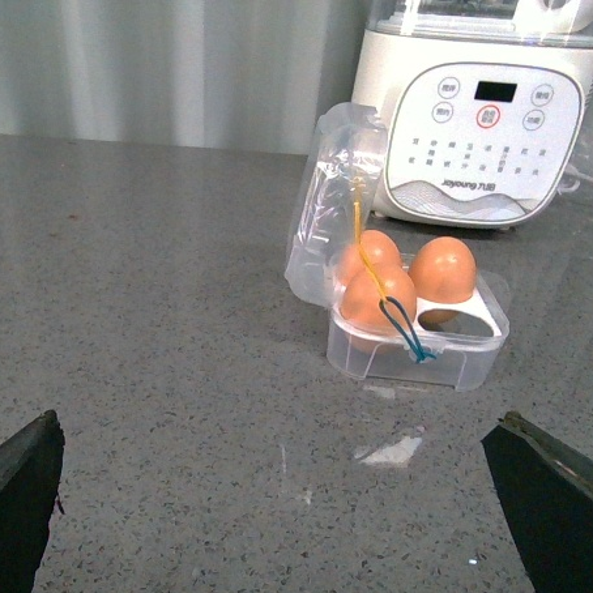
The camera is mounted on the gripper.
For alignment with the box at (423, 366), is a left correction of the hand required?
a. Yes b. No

b

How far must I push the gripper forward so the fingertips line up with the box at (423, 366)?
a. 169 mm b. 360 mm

a

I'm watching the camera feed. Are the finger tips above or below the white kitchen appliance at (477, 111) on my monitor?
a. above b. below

b

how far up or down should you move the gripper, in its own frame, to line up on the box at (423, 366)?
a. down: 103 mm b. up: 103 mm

a

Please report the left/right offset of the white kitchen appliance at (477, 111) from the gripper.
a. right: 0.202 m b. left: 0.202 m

a

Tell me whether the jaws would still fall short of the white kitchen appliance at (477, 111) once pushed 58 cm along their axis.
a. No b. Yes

a

